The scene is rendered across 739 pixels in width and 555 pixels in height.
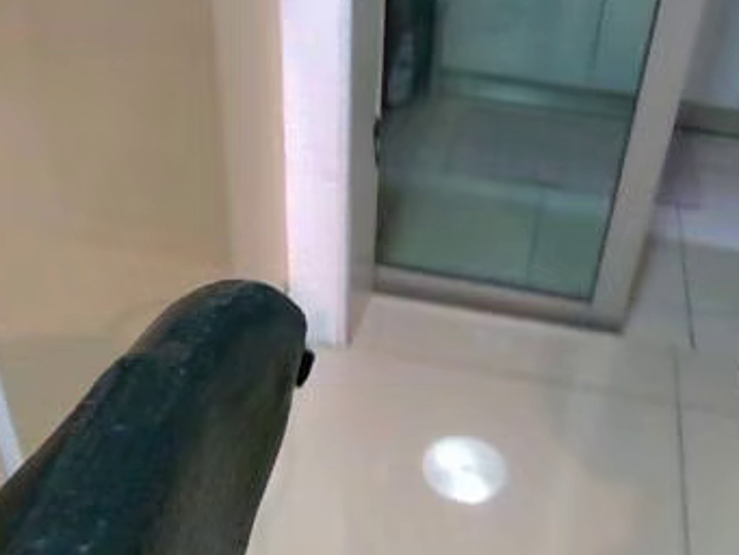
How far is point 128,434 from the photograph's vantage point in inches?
2.66

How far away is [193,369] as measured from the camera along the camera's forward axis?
7.7 centimetres

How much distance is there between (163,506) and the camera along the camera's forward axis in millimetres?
64

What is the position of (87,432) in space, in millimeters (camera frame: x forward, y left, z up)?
(69, 21, -12)

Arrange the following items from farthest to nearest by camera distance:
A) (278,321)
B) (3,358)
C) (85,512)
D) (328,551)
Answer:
(328,551)
(3,358)
(278,321)
(85,512)

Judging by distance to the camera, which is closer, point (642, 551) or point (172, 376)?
point (172, 376)

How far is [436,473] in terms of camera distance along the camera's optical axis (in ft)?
3.401

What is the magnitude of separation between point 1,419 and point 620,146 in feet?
2.664

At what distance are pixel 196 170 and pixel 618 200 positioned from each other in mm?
595

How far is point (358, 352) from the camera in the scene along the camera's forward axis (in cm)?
120.6

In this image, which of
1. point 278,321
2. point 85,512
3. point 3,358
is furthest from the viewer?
point 3,358

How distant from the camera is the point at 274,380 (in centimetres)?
9.8

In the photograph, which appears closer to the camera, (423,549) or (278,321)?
(278,321)

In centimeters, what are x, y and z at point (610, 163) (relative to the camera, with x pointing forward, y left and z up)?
(115.2, -32.2, 15.3)

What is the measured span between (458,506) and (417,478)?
61 millimetres

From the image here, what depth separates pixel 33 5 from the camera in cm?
55.7

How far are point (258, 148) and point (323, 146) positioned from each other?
0.101m

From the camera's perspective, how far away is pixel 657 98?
3.513ft

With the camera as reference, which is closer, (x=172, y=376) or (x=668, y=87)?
(x=172, y=376)

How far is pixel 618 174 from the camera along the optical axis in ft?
3.752

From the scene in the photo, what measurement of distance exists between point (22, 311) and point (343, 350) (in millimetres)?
622

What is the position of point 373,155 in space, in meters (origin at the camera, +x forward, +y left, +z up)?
(1.154, -0.006, 0.161)

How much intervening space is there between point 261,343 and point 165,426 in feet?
0.080
